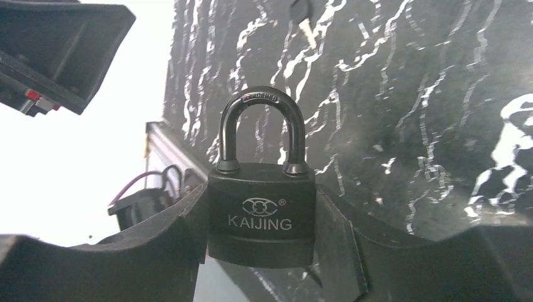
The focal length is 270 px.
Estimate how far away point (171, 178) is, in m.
0.605
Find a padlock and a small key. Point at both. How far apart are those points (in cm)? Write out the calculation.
Padlock: at (261, 193), depth ≈ 11.8 cm
Small key: at (300, 15), depth ≈ 30.6 cm
Offset in the image plane ≈ 17.8 cm
Depth offset = 30.6 - 11.8 = 18.8 cm
Straight-line distance = √(offset in the image plane² + depth offset²) = √(17.8² + 18.8²) = 25.9 cm
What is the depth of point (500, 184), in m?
0.188
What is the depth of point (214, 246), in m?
0.130
